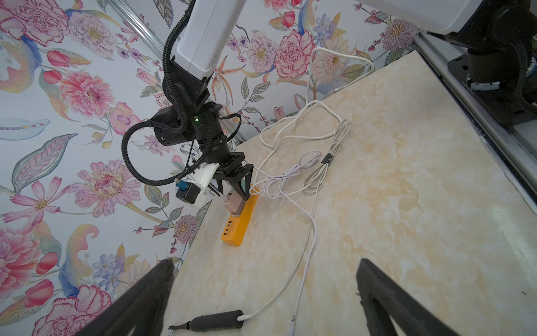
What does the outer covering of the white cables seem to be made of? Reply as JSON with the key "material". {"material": "plastic"}
Lateral offset, tool tip to the pink adapter at pixel (232, 203), in cm? No need to be exact. left 8
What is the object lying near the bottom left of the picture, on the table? It is a corded tool with a black handle and a thin tip, possibly a soldering iron.
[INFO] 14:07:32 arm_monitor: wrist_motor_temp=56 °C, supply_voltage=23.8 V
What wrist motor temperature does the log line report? The log line reports a wrist motor temperature of 56 °C.
I want to touch the spot at pixel (216, 319). How should I move, in my own frame, in cm? No need to be exact. left 9, down 31 and forward 13
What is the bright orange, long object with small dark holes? It looks like a power strip.
